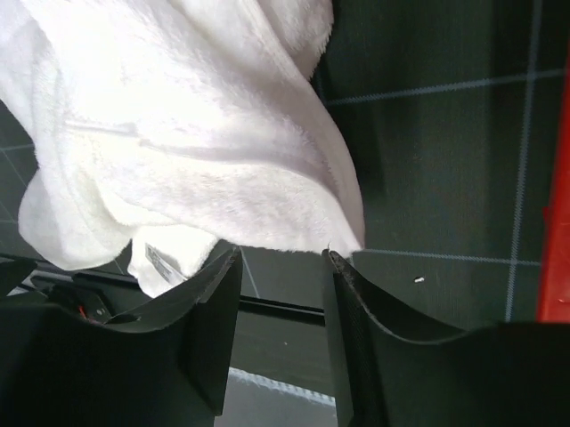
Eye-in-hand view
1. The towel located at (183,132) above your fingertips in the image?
yes
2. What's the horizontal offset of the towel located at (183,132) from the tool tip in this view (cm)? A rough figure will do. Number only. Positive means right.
-6
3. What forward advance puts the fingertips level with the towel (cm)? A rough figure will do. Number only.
8
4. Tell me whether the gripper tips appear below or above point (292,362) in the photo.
above
